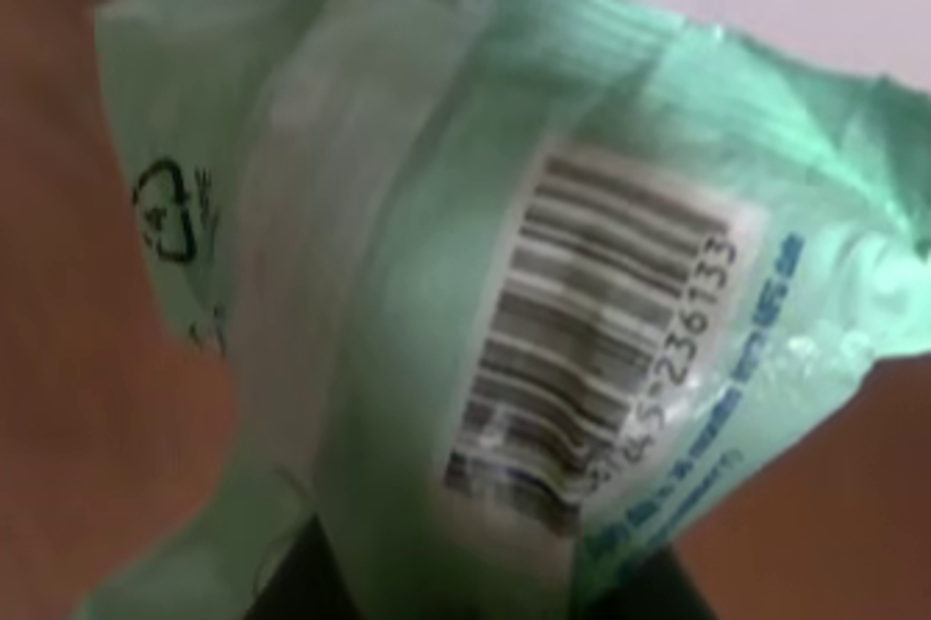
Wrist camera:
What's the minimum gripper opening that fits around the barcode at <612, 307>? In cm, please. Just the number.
1.6

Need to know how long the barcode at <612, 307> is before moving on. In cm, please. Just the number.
2.8

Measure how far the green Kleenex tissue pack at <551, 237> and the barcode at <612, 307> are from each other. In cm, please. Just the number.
0.7

